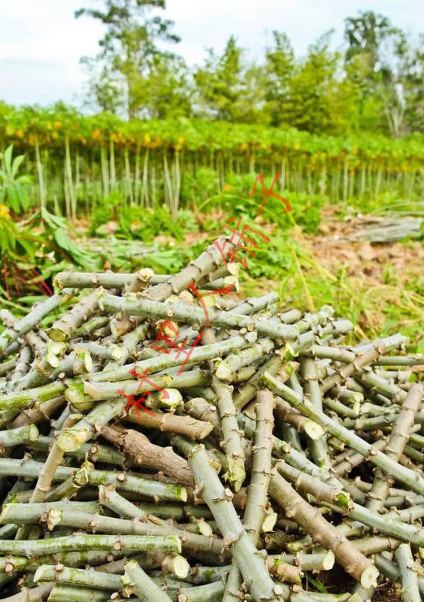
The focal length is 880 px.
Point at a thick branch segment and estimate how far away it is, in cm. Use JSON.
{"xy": [196, 315], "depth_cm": 105.0}
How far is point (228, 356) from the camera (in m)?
1.010
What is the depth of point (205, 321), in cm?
105.7
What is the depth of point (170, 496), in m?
0.926
